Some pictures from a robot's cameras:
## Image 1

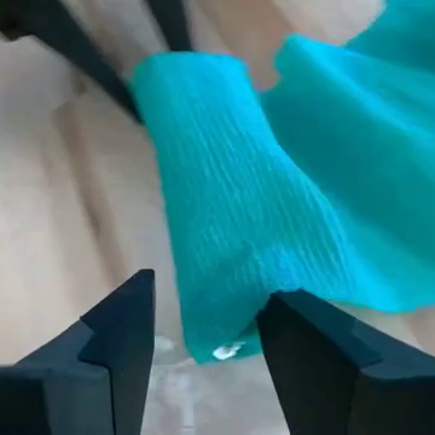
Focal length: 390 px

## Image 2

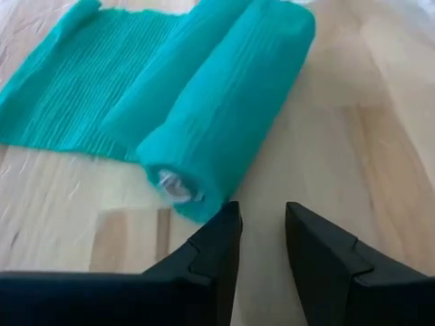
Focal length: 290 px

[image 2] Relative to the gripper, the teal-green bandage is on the left.
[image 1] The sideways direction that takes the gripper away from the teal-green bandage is left.
